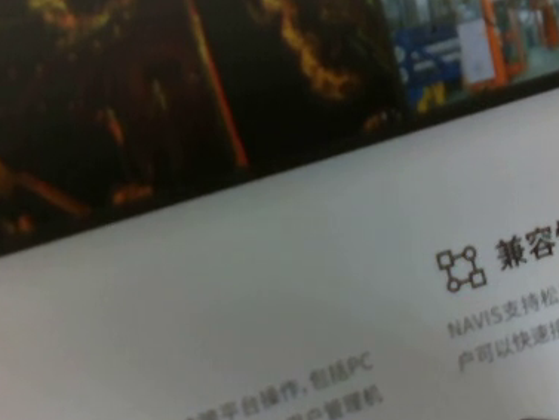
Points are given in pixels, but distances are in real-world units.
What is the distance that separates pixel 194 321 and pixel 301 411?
0.02 metres

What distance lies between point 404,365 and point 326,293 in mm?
14

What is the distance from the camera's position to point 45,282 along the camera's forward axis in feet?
0.34

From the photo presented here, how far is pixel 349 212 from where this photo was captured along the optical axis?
11.7 centimetres

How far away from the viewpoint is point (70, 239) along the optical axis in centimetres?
10.5

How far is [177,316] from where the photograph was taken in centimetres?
10.8

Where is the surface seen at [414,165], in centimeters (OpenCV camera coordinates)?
(1.8, -0.6, 12.1)

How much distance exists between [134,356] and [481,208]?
0.05 m

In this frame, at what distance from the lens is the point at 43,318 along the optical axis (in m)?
0.10

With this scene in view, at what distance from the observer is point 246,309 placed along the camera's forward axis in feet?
0.36

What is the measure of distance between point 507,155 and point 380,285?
1.02 inches

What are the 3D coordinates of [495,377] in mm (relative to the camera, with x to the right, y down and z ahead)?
(29, 23, 122)

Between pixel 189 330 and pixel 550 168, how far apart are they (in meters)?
0.06

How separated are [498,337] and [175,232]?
0.05 meters

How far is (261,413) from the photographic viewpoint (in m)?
0.11

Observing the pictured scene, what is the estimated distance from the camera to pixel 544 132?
127 millimetres

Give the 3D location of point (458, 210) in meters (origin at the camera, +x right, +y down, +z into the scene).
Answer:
(0.024, 0.000, 0.122)

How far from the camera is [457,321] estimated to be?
0.12m
